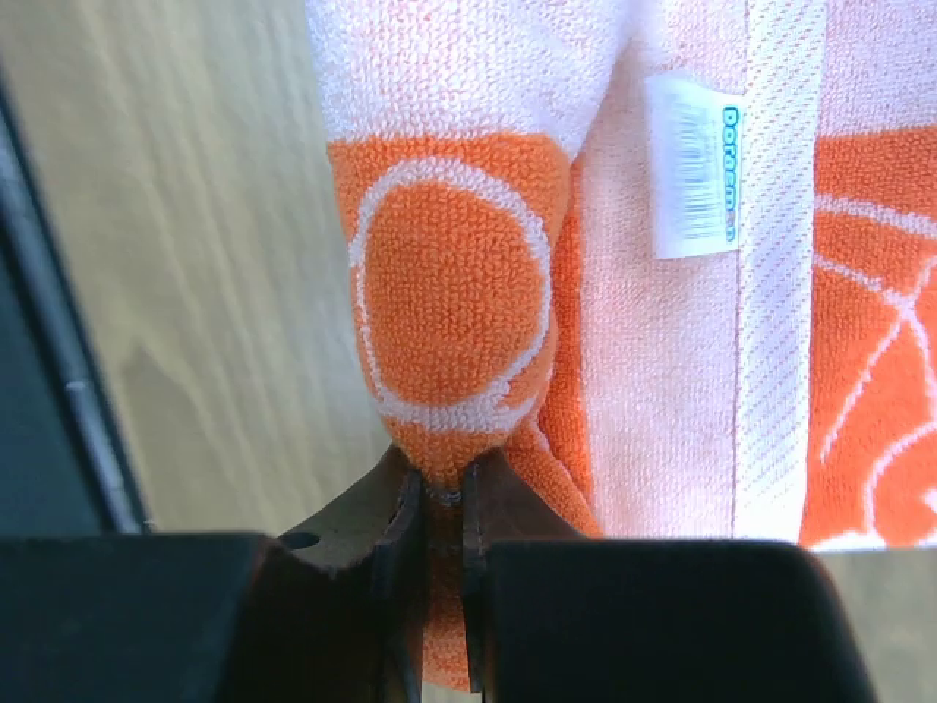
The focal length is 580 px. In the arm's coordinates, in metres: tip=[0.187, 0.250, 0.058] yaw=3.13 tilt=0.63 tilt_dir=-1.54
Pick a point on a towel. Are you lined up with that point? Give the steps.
Towel: at (456, 279)
Going straight down, the gripper lands at: (458, 391)
Error right in the picture ≈ 0.005 m
Error up in the picture ≈ 0.043 m
Picture right, in the arm's axes = (cos(yaw), sin(yaw)) = (cos(3.13), sin(3.13)) = (-1.000, 0.012)
Picture up, in the arm's axes = (-sin(yaw), cos(yaw)) = (-0.012, -1.000)
Move = error right × picture right + error up × picture up = 0.005 × (-1.000, 0.012) + 0.043 × (-0.012, -1.000) = (-0.006, -0.043) m
New position = tip + move = (0.187, 0.250) + (-0.006, -0.043) = (0.181, 0.207) m
Length of the move = √((-0.006)² + (-0.043)²) = 0.043 m
Lined up (within 0.02 m)? 0.043 ≥ 0.02, so no
